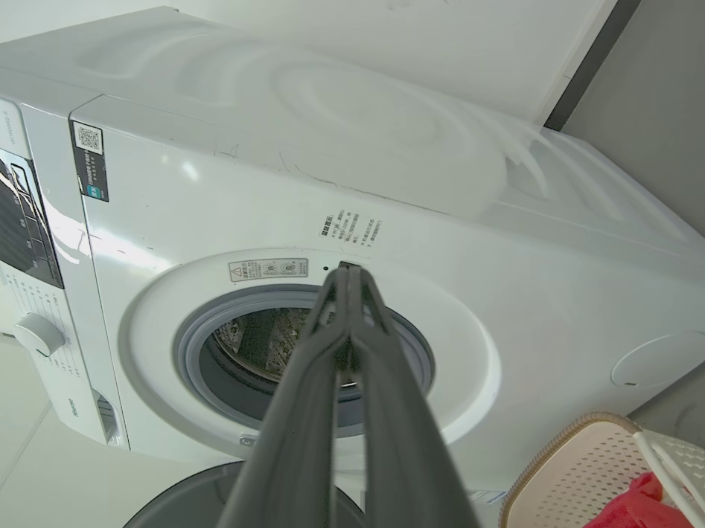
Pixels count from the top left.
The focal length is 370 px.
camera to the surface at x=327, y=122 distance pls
About 40.1 cm.
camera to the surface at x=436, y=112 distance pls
About 59.7 cm.
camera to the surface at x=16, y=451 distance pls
About 105.0 cm.
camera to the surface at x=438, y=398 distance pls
About 52.5 cm.
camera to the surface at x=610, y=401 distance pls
About 49.4 cm.
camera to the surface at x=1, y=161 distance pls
About 29.5 cm.
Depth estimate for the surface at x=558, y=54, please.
About 76.3 cm.
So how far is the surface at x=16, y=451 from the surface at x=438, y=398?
About 131.2 cm.
